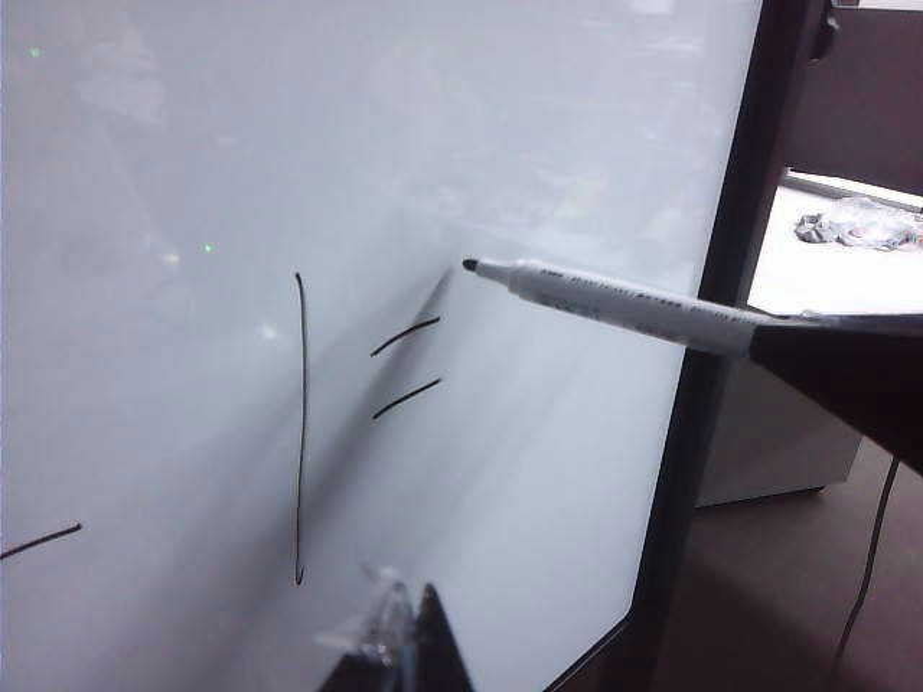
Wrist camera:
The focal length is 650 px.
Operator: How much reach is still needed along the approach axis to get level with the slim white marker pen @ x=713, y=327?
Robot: 4.4 inches.
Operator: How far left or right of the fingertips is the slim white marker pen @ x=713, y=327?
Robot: Right: 3.2 inches.
